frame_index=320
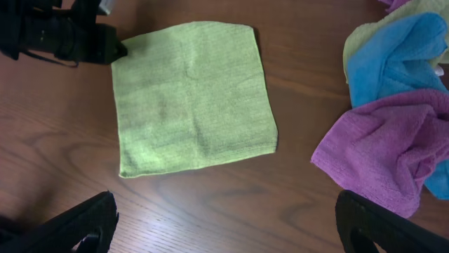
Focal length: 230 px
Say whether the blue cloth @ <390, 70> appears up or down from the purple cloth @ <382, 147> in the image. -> Up
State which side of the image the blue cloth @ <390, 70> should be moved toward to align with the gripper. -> Left
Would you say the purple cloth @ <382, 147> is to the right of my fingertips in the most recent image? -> Yes
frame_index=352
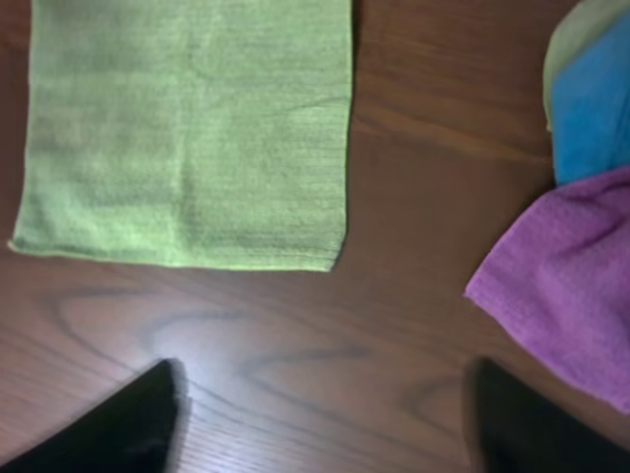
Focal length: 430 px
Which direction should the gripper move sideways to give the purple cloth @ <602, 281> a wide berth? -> Left
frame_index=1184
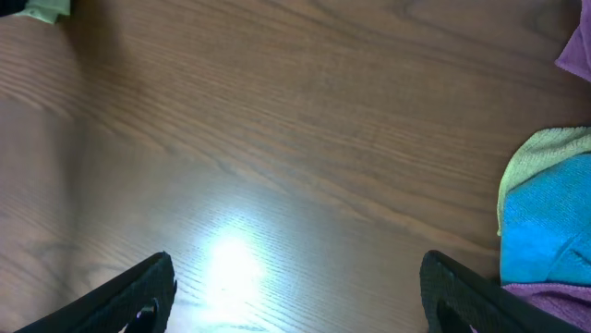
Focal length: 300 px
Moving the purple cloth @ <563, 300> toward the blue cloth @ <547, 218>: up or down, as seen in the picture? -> Up
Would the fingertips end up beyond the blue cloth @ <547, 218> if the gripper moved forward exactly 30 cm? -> Yes
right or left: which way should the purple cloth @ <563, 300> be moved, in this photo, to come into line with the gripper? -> Left
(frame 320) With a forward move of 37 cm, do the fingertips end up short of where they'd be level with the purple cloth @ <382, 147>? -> No
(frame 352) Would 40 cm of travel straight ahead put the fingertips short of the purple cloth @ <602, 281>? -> No
